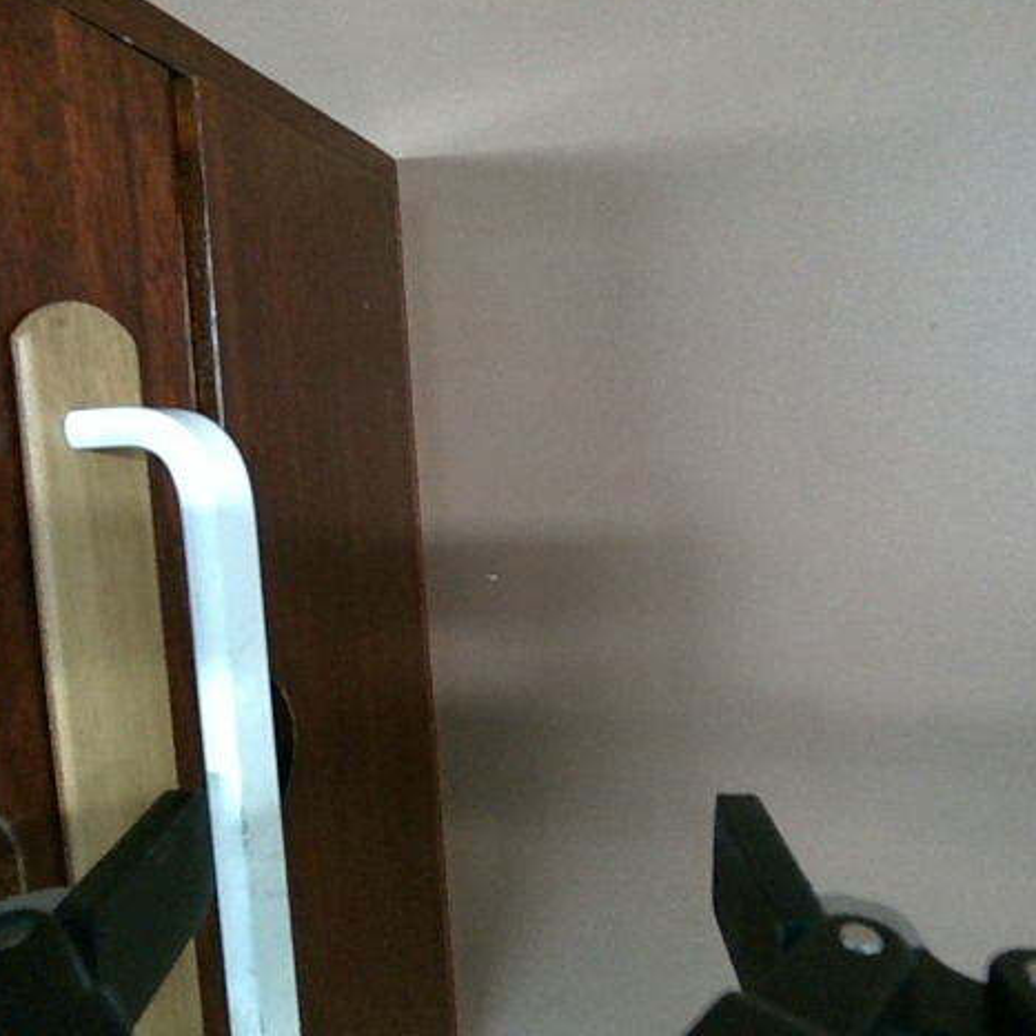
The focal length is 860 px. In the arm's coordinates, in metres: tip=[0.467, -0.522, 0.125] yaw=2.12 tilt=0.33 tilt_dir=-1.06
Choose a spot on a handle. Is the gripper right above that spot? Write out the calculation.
Handle: pixel (231, 640)
Spot straight below the gripper: (616, 666)
Error right in the picture ≈ -0.035 m
Error up in the picture ≈ 0.041 m
Picture right, in the arm's axes = (cos(yaw), sin(yaw)) = (cos(2.12), sin(2.12)) = (-0.522, 0.853)
Picture up, in the arm's axes = (-sin(yaw), cos(yaw)) = (-0.853, -0.522)
Move = error right * picture right + error up * picture up = -0.035 * (-0.522, 0.853) + 0.041 * (-0.853, -0.522) = (-0.017, -0.051) m
Target = tip + move = (0.467, -0.522) + (-0.017, -0.051) = (0.450, -0.573) m
Distance to move = sqrt((-0.017)^2 + (-0.051)^2) = 0.054 m
Lined up (within 0.02 m)? 0.054 >= 0.02, so no
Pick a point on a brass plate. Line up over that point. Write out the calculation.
Brass plate: pixel (78, 593)
Spot straight below the gripper: (616, 666)
Error right in the picture ≈ -0.066 m
Error up in the picture ≈ 0.049 m
Picture right, in the arm's axes = (cos(yaw), sin(yaw)) = (cos(2.12), sin(2.12)) = (-0.522, 0.853)
Picture up, in the arm's axes = (-sin(yaw), cos(yaw)) = (-0.853, -0.522)
Move = error right * picture right + error up * picture up = -0.066 * (-0.522, 0.853) + 0.049 * (-0.853, -0.522) = (-0.007, -0.082) m
Target = tip + move = (0.467, -0.522) + (-0.007, -0.082) = (0.460, -0.604) m
Distance to move = sqrt((-0.007)^2 + (-0.082)^2) = 0.082 m
Lined up already (within 0.02 m)? 0.082 >= 0.02, so no
